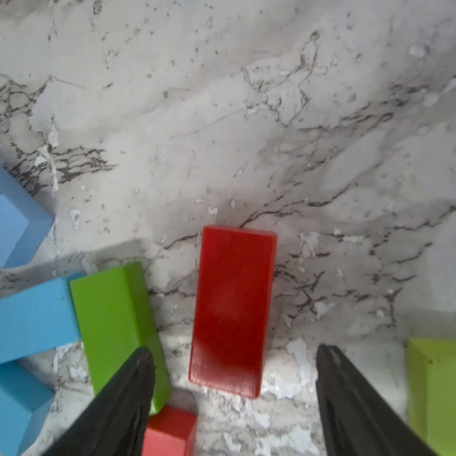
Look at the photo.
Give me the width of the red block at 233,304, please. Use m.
Around 0.030 meters across.
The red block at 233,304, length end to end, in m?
Roughly 0.061 meters at its longest.
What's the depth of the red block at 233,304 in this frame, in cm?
The camera is 10.9 centimeters from the red block at 233,304.
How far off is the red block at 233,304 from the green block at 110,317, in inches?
Straight line: 2.2 inches.
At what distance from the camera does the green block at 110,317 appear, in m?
That's 0.120 meters.
